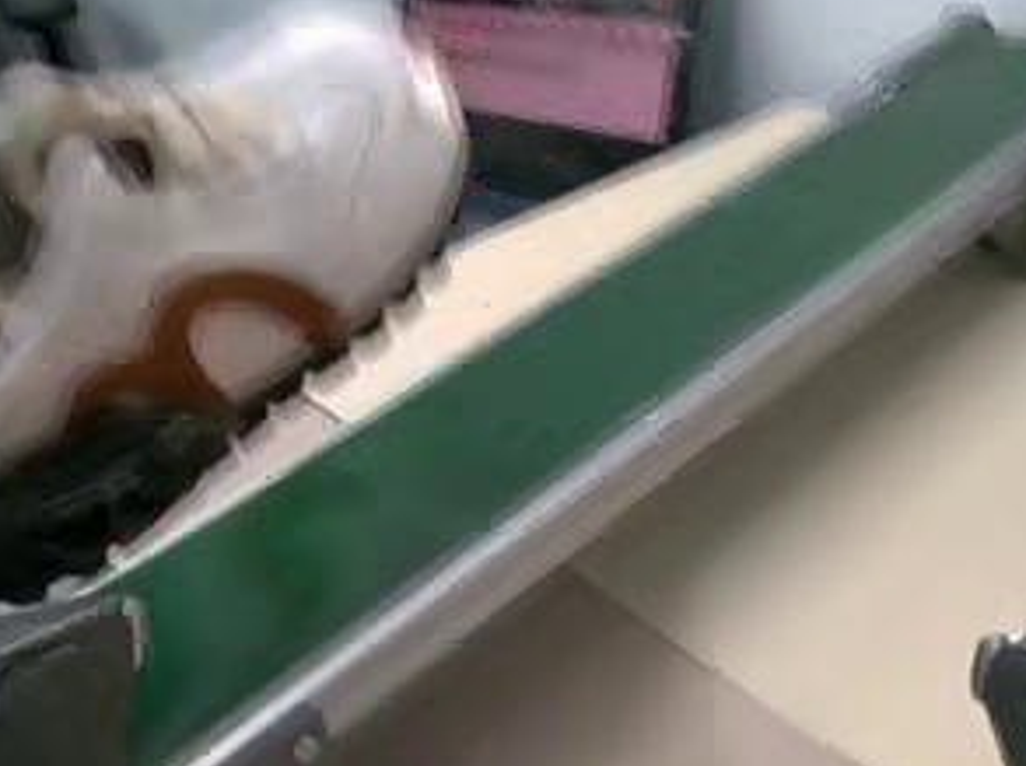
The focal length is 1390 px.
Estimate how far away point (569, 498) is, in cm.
39.8
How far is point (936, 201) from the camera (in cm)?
51.9
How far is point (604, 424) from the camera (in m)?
0.424
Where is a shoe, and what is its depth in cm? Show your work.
Location: (246, 201)
Endpoints: (84, 85), (178, 404)
Apparent size = √((178 - 84)² + (404 - 85)²) = 333 px
Real size ≈ 6.4 cm
Distance = focal length · real size / apparent size = 1390 · 6.4 / 333 = 26.7 cm
